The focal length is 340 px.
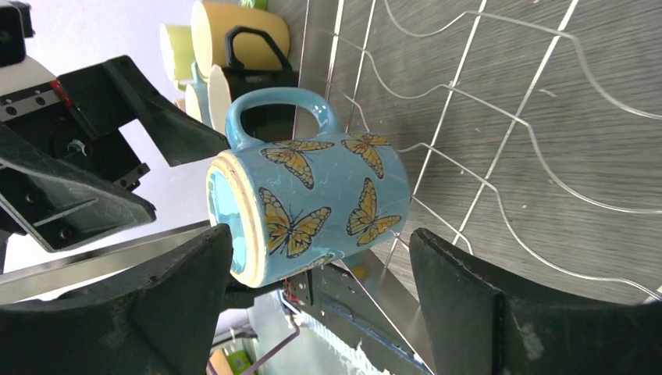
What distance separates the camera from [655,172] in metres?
0.159

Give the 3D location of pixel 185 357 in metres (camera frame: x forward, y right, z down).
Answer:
(0.100, -0.042, 0.050)

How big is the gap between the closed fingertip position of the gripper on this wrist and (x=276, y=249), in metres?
0.039

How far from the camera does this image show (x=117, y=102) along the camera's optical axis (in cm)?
27.6

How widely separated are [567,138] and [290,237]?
16.4 centimetres

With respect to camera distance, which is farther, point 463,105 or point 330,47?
point 330,47

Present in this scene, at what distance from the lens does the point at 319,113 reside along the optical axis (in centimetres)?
26.1

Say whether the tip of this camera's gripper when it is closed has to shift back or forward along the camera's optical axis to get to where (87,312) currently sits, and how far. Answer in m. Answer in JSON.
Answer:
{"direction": "back", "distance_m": 0.089}

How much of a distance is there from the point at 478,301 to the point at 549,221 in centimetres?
15.7

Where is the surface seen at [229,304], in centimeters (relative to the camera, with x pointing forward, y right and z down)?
(48.8, -14.2, 16.3)

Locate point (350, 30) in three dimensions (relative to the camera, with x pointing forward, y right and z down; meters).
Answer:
(0.322, 0.022, -0.155)

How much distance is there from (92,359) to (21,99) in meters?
0.255

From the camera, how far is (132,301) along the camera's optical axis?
73 millimetres

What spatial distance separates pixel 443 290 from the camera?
4.16 inches

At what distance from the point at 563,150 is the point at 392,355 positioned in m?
0.276

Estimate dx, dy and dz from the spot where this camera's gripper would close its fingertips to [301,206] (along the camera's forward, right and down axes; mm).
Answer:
(34, -11, -10)

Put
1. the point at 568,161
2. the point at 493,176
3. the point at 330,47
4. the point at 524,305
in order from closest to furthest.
the point at 524,305 → the point at 568,161 → the point at 493,176 → the point at 330,47

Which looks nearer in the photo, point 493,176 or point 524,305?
point 524,305

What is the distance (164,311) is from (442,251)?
8.3cm

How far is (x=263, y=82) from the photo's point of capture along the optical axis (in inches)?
13.71

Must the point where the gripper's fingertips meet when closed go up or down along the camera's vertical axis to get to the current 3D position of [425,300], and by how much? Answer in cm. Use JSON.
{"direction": "down", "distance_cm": 2.3}

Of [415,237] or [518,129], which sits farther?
[518,129]

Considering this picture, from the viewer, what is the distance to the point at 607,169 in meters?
0.174

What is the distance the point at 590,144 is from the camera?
17.9 cm

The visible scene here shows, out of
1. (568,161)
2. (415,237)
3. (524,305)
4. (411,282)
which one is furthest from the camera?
(411,282)

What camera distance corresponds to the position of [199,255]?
11.1 centimetres

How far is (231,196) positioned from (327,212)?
2.16 inches
